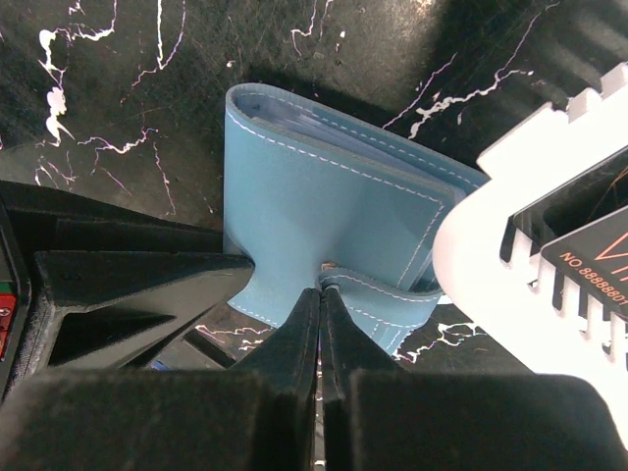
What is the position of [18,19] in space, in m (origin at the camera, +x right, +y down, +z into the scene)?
(-0.102, -0.075, 0.149)

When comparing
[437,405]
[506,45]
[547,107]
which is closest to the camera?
[437,405]

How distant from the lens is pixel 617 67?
87 millimetres

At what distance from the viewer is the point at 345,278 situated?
150 mm

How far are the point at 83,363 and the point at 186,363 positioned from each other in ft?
0.63

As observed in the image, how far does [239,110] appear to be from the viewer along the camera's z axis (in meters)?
0.12

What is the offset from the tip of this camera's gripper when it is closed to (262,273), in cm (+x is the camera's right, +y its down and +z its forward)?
(-2.3, -0.6, 2.0)

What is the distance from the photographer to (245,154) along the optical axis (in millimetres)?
131

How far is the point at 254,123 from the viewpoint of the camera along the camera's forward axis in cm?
12.3

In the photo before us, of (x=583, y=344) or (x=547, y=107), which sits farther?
(x=583, y=344)

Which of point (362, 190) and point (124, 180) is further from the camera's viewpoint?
point (124, 180)

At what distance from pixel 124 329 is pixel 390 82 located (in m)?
0.11

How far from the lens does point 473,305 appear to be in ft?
0.31

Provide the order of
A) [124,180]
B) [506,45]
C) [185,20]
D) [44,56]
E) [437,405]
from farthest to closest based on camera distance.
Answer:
[124,180] → [44,56] → [185,20] → [506,45] → [437,405]

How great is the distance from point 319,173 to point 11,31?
4.94 inches

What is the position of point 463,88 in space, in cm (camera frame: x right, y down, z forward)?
(3.7, -3.7, 10.5)

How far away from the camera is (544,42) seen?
9.2cm

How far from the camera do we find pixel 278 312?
0.18 m

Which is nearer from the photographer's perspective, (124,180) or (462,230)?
(462,230)

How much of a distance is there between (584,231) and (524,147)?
1.52 inches

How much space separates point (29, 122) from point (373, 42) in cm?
15.8

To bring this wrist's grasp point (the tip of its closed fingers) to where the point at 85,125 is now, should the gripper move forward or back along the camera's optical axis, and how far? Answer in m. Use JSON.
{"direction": "forward", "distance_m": 0.024}

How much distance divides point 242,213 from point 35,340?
0.233ft

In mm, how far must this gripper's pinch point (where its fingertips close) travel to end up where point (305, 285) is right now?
17

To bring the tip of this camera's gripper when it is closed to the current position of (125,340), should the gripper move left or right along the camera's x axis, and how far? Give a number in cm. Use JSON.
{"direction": "left", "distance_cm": 6.2}

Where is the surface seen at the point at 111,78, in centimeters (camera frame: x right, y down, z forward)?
(-7.1, -5.5, 15.1)

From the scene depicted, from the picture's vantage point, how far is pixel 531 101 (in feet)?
0.33
